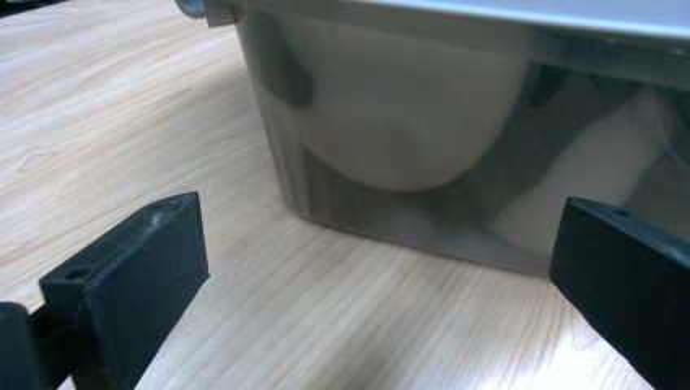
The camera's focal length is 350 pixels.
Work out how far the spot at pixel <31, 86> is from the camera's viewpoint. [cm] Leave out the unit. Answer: 24.9
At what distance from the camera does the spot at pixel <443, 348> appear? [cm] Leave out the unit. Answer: 15.7
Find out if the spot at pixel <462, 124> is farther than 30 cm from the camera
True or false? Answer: False
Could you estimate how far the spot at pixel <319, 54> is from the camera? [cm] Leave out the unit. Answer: 11.7
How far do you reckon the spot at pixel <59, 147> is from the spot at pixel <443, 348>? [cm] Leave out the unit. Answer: 24.8
